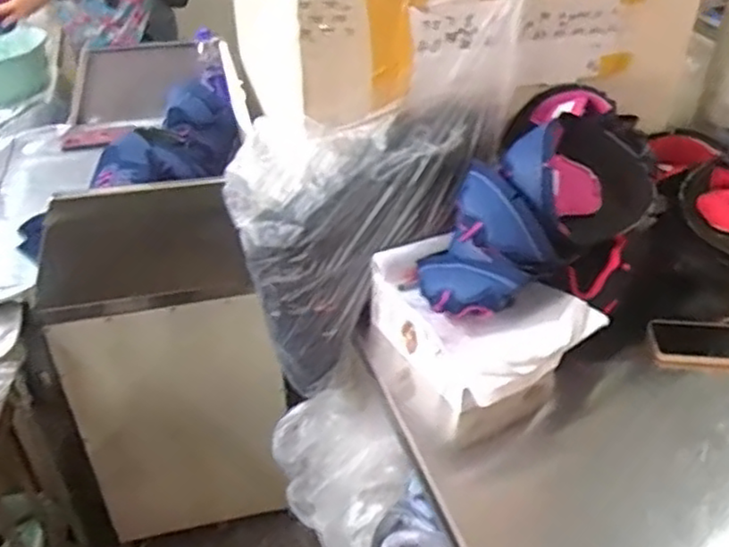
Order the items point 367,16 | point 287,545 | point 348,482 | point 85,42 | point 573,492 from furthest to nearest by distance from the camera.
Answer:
point 85,42 > point 287,545 > point 348,482 > point 573,492 > point 367,16

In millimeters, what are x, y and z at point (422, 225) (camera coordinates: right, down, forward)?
(84, -69, 1017)

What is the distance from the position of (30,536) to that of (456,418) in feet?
2.190

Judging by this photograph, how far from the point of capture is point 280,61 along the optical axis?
64.65 inches

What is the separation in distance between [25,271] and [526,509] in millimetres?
926

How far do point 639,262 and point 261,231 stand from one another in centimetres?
56.7

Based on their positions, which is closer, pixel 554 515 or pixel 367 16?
pixel 367 16

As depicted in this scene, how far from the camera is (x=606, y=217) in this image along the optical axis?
976 mm

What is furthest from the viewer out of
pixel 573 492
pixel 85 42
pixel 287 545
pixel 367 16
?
pixel 85 42

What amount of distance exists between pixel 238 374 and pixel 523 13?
82.0cm

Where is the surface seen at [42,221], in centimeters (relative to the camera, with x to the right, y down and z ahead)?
(-51.3, -8.3, 112.5)

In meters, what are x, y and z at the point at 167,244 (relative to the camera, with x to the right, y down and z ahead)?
(-0.327, -0.048, 1.171)

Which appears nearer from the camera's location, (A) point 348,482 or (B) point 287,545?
(A) point 348,482

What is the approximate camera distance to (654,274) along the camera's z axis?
3.454 feet

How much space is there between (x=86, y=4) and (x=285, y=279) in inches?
46.05

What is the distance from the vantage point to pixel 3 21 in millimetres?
1847

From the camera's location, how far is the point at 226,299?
1.272m

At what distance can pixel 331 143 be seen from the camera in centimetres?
99.1

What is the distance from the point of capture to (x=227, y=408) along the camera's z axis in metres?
1.392

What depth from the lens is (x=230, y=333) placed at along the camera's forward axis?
1.313m

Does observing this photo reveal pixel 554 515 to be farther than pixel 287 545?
No

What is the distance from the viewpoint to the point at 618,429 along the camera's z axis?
1.078 metres

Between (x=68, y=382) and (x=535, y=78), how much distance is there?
0.968 meters
